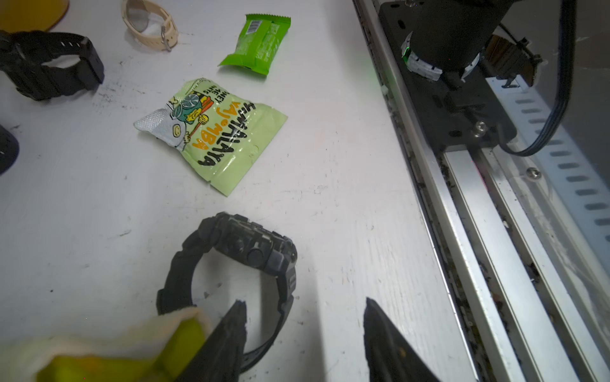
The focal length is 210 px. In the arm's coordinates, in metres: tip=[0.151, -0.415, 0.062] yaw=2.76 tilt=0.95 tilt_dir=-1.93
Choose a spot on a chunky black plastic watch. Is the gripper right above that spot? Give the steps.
Chunky black plastic watch: at (250, 246)
Going straight down, the gripper lands at: (307, 306)
Error right in the picture ≈ -0.027 m
Error up in the picture ≈ 0.027 m
Picture right, in the arm's axes = (cos(yaw), sin(yaw)) = (cos(2.76), sin(2.76)) = (-0.928, 0.372)
Picture up, in the arm's axes = (-sin(yaw), cos(yaw)) = (-0.372, -0.928)
Move = error right × picture right + error up × picture up = -0.027 × (-0.928, 0.372) + 0.027 × (-0.372, -0.928) = (0.015, -0.035) m
Goal = tip + move = (0.151, -0.415) + (0.015, -0.035) = (0.166, -0.450) m
Distance to move = √(0.015² + (-0.035)²) = 0.038 m
Lined up (within 0.02 m)? 0.038 ≥ 0.02, so no
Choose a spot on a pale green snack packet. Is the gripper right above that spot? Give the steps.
Pale green snack packet: at (214, 132)
Going straight down, the gripper lands at: (307, 306)
Error right in the picture ≈ -0.080 m
Error up in the picture ≈ 0.129 m
Picture right, in the arm's axes = (cos(yaw), sin(yaw)) = (cos(2.76), sin(2.76)) = (-0.928, 0.372)
Picture up, in the arm's axes = (-sin(yaw), cos(yaw)) = (-0.372, -0.928)
Move = error right × picture right + error up × picture up = -0.080 × (-0.928, 0.372) + 0.129 × (-0.372, -0.928) = (0.026, -0.149) m
Goal = tip + move = (0.151, -0.415) + (0.026, -0.149) = (0.177, -0.564) m
Distance to move = √(0.026² + (-0.149)²) = 0.151 m
Lined up (within 0.02 m)? 0.151 ≥ 0.02, so no
